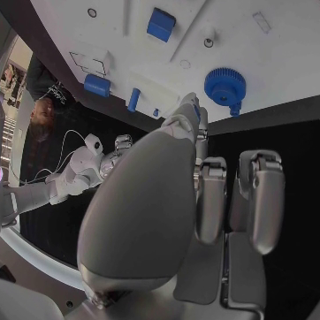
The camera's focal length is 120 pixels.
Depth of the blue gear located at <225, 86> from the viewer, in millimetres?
I'd say 128 mm.

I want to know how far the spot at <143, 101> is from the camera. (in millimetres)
272 mm or so.

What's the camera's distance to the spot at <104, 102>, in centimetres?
45.2 cm from the camera.

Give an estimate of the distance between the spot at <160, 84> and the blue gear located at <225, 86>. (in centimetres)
roughly 11.7 cm

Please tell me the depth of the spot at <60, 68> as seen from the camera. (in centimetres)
Depth: 24.2 cm.

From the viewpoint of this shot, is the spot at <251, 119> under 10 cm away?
Nope

